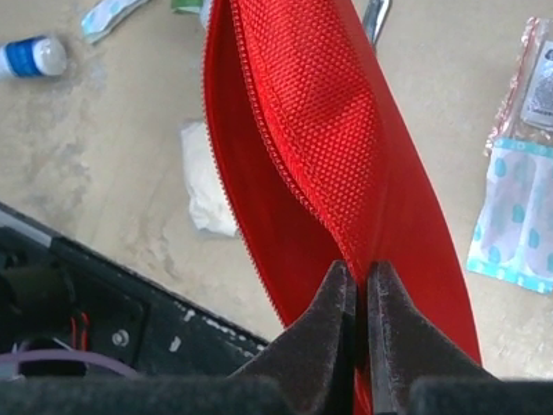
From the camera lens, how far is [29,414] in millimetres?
36

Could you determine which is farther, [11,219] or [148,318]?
[11,219]

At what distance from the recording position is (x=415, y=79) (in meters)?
0.39

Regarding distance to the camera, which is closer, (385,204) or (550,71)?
(385,204)

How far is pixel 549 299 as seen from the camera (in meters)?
0.35

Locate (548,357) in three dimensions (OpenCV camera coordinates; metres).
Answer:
(0.167, 0.093, 0.350)

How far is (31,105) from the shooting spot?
60.1 cm

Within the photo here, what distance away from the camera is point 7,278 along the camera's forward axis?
1.683ft

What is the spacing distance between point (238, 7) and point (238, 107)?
31mm

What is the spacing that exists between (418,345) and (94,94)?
51.4cm

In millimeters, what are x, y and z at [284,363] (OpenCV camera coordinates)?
(1, 22, 85)

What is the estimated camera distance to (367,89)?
0.445ft

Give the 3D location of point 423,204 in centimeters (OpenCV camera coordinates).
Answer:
(4.3, -0.1, 17.0)

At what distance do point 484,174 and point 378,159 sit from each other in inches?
10.14

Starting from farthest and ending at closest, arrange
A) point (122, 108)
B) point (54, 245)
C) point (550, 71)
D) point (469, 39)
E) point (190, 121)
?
point (54, 245) > point (122, 108) > point (190, 121) > point (469, 39) > point (550, 71)

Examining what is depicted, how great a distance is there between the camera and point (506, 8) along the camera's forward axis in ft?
1.18

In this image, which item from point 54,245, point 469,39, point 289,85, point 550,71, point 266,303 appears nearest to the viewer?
point 289,85

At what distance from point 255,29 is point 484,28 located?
11.08 inches

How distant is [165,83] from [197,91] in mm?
33

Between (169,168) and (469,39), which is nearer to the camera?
(469,39)

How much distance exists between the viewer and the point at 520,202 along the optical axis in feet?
1.16

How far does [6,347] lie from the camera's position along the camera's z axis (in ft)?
1.63

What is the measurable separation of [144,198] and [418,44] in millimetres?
264
